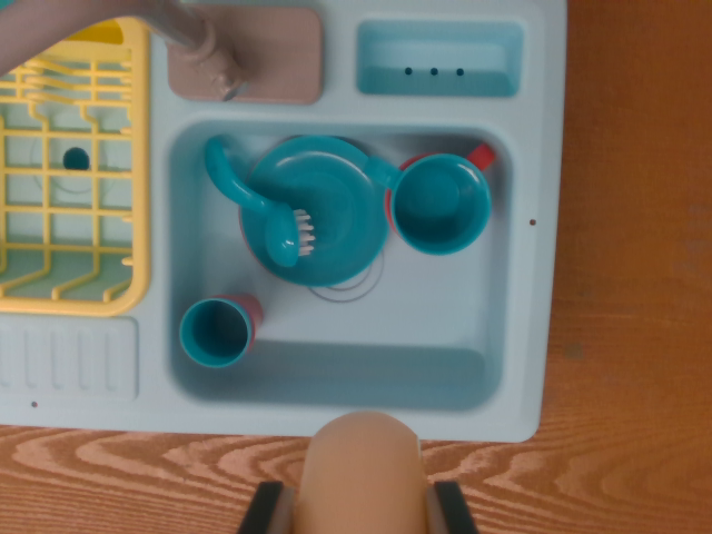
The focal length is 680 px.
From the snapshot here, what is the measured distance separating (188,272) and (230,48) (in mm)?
146

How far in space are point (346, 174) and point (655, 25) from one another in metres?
0.238

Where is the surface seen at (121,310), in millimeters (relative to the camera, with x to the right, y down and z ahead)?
(-140, 21, 400)

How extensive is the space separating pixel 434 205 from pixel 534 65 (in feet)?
0.334

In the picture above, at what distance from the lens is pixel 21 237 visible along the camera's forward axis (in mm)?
461

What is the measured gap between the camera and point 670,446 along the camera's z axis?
518 millimetres

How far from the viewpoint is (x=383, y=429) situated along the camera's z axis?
168 mm

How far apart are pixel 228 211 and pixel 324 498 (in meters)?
0.331

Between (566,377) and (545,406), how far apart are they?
2.7 cm

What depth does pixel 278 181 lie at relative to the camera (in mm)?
444

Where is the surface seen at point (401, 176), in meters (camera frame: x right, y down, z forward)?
(0.023, -0.056, 0.383)

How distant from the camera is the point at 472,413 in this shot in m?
0.415

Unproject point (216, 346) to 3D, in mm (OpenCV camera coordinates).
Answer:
(-91, 46, 431)

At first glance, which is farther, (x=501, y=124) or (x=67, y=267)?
(x=67, y=267)

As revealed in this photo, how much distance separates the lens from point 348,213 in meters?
0.448

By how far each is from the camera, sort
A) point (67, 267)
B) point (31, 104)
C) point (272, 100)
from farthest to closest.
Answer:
1. point (67, 267)
2. point (31, 104)
3. point (272, 100)

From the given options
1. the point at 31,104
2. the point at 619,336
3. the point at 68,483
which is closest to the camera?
the point at 31,104

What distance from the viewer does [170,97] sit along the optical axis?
1.266 feet

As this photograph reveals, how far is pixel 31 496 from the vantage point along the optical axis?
1.778 feet

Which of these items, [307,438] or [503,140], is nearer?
[503,140]

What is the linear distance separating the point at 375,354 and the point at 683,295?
22.9 cm

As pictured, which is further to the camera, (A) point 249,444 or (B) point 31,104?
(A) point 249,444

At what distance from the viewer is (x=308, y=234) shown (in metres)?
0.429
